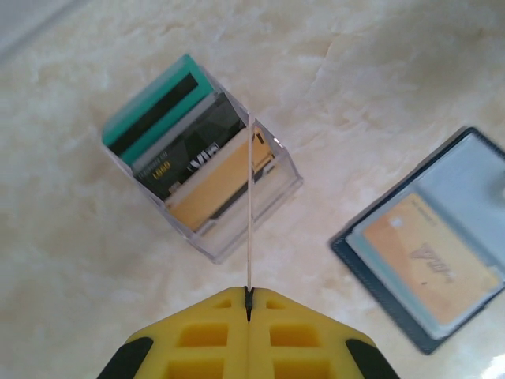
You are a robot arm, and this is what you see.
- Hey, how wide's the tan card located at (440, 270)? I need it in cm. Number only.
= 5.4
